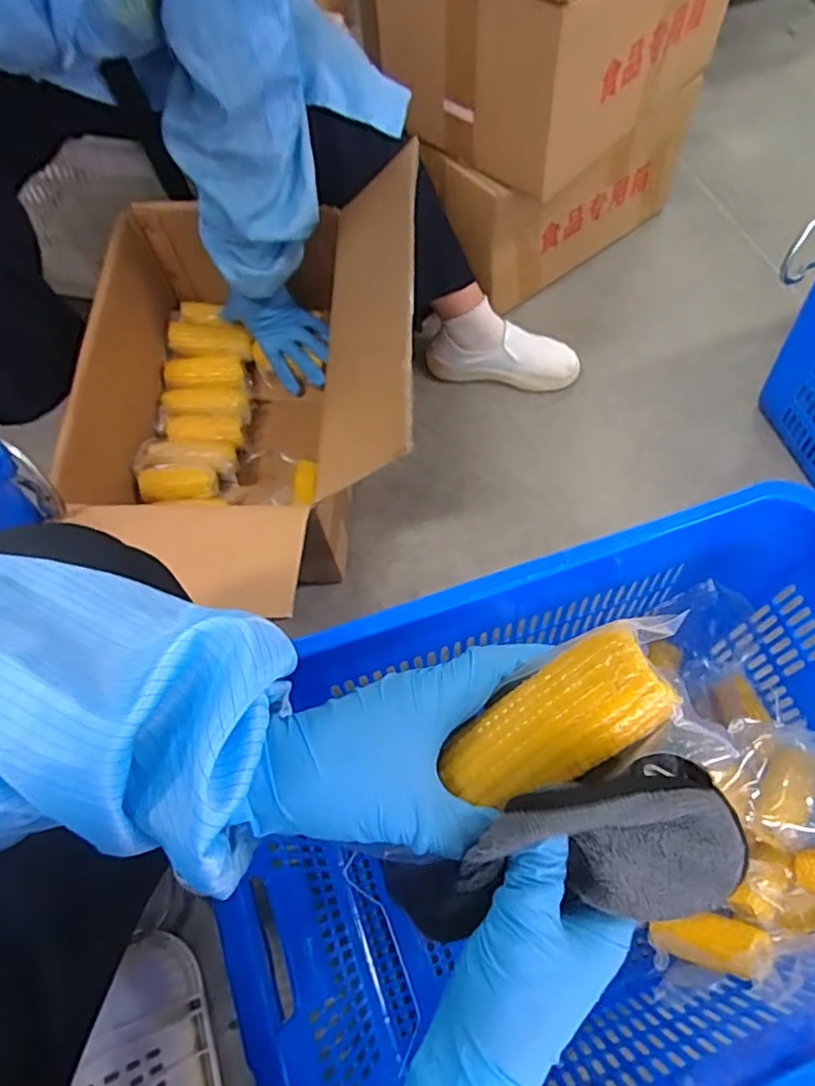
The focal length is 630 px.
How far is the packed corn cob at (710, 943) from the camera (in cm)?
60.6
